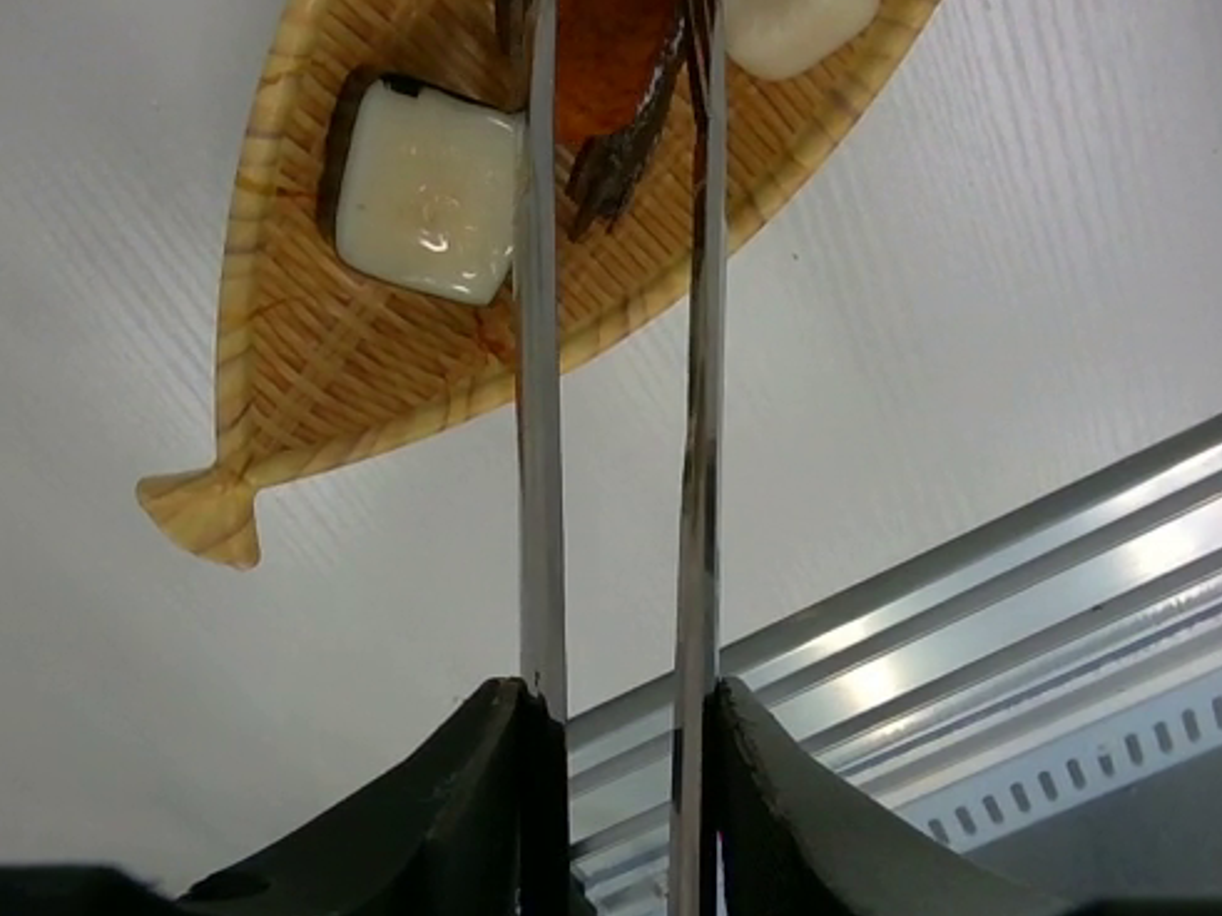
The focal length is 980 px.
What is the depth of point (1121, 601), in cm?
32.8
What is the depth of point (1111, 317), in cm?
27.4
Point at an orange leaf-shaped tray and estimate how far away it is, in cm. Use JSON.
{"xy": [342, 367], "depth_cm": 24.0}
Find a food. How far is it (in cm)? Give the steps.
Location: (785, 23)
Opposite edges: (725, 28), (864, 28)
Apparent size = 864 - 725 = 139 px
True size ~ 2.9 cm
Distance from the camera = focal length * true size / apparent size = 980 * 2.9 / 139 = 20.4 cm
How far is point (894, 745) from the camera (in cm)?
35.5
